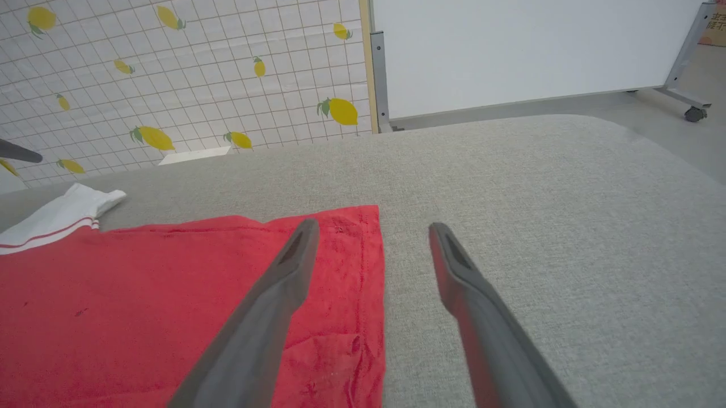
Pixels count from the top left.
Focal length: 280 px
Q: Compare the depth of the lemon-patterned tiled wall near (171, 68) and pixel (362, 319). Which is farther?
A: The lemon-patterned tiled wall near (171, 68)
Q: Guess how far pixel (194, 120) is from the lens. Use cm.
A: About 83.3 centimeters
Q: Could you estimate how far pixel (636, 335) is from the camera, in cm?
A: About 15.5 centimeters
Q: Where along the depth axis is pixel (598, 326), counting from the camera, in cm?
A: About 16.1 centimeters
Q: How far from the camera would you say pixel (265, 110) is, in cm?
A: About 82.7 centimeters
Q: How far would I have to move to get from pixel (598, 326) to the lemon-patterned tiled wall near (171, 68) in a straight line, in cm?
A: About 97.3 centimeters
